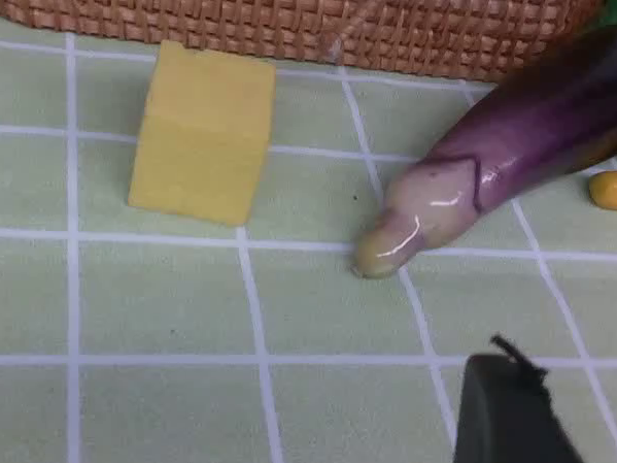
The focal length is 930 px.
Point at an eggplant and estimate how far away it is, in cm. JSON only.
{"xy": [611, 89], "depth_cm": 30.1}
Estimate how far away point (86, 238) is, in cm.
24.6
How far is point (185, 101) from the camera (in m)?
0.24
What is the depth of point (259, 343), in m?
0.23
